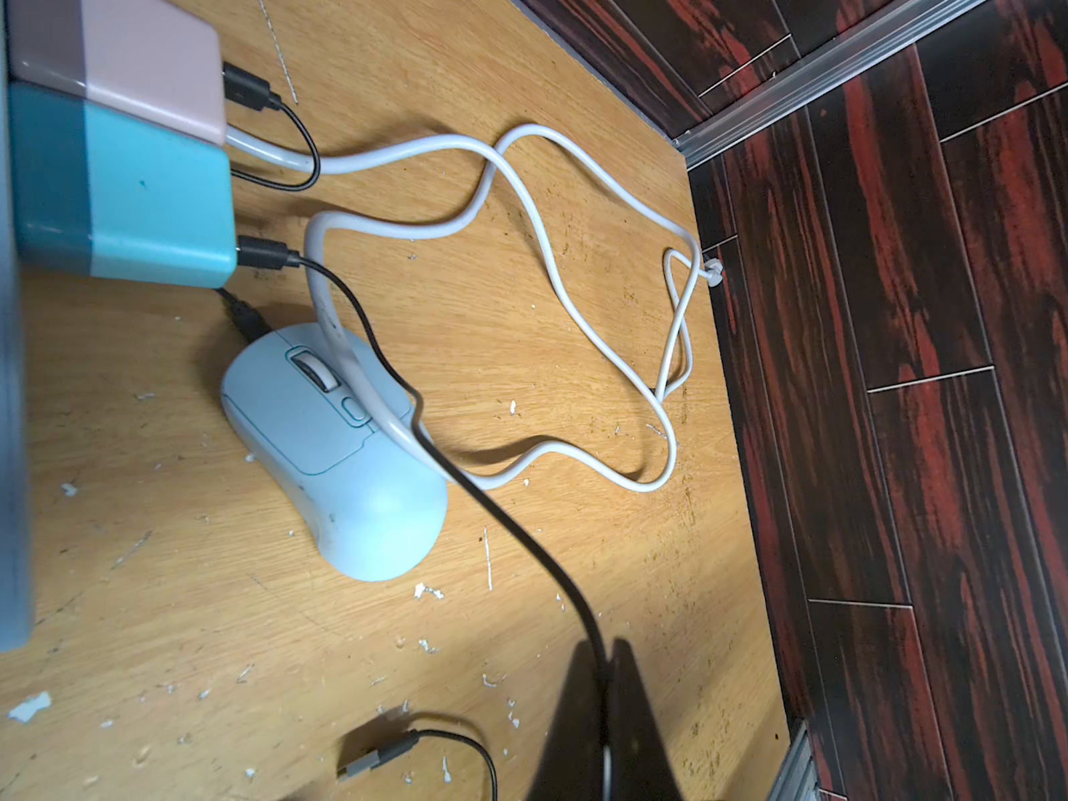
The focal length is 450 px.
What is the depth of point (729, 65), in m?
0.485
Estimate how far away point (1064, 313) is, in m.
0.410
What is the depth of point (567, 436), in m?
0.321
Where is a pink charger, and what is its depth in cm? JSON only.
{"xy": [125, 54], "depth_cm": 12.0}
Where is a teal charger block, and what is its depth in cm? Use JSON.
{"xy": [121, 190], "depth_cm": 11.7}
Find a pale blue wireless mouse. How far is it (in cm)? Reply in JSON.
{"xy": [370, 498], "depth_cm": 17.5}
